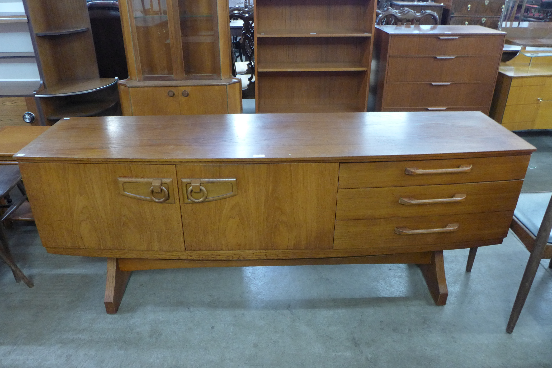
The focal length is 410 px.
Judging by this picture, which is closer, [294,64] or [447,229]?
[447,229]

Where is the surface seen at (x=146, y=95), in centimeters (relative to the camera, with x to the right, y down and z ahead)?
(-87, -59, 277)

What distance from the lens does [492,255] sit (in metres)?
2.12

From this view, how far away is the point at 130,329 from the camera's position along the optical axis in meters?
1.68

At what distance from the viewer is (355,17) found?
3305 millimetres

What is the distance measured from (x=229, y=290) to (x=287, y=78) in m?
2.09

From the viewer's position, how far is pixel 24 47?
10.3 feet

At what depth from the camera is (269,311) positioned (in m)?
1.78

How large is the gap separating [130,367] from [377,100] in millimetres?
2702

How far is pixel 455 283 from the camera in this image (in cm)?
193

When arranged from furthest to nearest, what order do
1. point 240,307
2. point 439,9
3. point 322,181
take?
point 439,9, point 240,307, point 322,181

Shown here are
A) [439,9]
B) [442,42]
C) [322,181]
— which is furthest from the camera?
[439,9]

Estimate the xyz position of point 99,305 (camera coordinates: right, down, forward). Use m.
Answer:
(-0.77, 0.53, 1.79)

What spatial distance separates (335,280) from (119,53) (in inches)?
117

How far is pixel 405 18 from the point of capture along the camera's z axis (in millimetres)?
3554

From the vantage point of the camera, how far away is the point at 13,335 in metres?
1.63

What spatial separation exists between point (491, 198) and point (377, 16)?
9.85ft

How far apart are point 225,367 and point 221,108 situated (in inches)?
69.6

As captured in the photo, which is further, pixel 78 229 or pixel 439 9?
pixel 439 9

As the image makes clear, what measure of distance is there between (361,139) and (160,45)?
5.63 feet

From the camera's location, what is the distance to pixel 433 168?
1.53 metres

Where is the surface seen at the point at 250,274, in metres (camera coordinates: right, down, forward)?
(-0.12, 0.44, 2.00)
